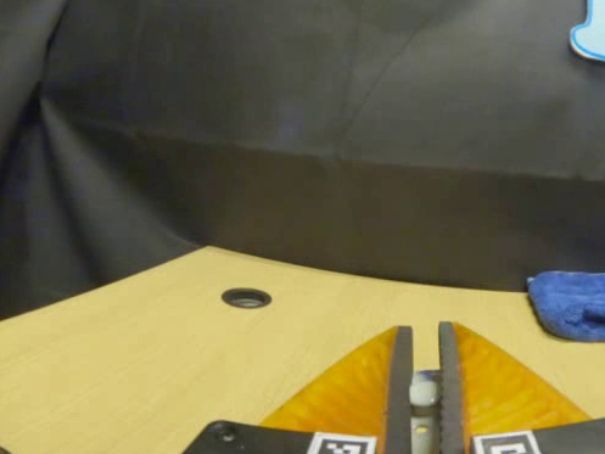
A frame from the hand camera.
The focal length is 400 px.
[request] please estimate depth for point (436, 128)
Use m.
[reply] About 0.463 m from the camera.
[request] Camera distance of point (460, 161) in m?
[reply] Looks like 0.464 m.
[request] quick q: point (458, 62) under 1 m from the cam? True or false?
[reply] True.
[request] Compute the norm of the vector from point (420, 402) to point (458, 62). Use m.
[reply] It comes to 0.484 m.
